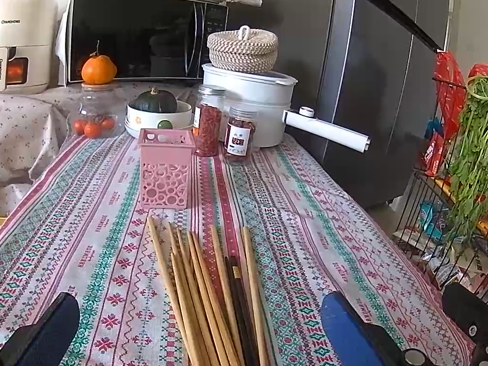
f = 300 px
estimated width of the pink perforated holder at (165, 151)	7.0 centimeters
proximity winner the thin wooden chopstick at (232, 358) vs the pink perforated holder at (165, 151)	The thin wooden chopstick
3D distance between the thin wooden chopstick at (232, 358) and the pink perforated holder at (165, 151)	27.5 centimeters
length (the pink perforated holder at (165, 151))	12.2 centimeters
